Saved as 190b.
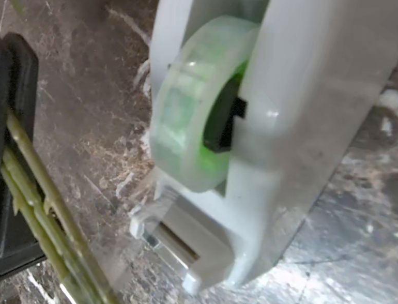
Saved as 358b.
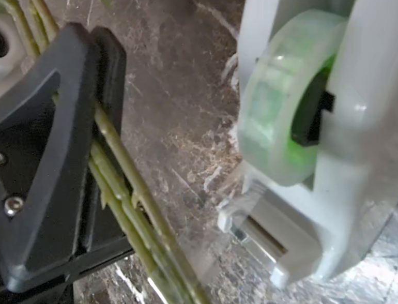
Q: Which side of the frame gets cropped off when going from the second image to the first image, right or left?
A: left
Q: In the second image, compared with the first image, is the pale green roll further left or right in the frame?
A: right
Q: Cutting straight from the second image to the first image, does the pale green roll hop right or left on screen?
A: left
